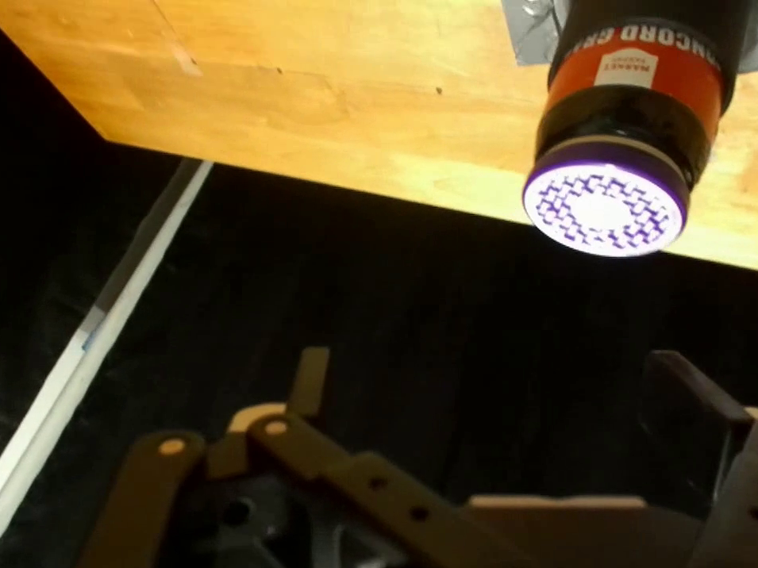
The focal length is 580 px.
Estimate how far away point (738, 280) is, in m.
0.705
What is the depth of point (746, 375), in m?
0.656
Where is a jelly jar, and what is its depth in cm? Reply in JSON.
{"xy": [629, 104], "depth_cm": 22.5}
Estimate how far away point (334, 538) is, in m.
0.094
